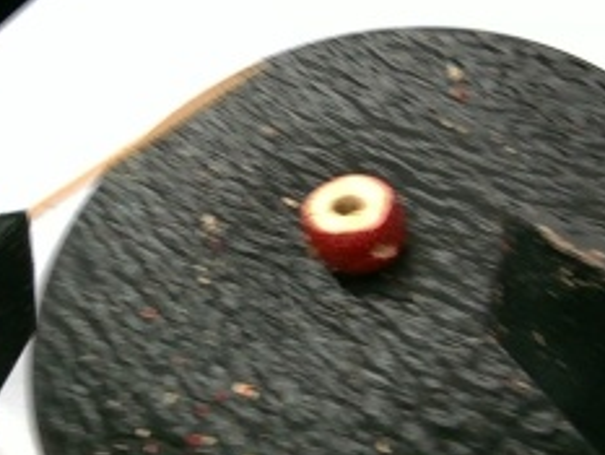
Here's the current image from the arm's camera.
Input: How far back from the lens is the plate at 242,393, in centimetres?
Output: roughly 17.1 centimetres
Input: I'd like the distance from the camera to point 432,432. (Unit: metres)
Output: roughly 0.147 metres
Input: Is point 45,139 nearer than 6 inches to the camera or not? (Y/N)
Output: N
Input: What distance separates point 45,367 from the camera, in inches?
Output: roughly 7.3 inches
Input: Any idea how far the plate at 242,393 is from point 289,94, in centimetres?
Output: roughly 12.5 centimetres
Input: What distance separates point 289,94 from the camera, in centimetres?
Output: roughly 23.7 centimetres
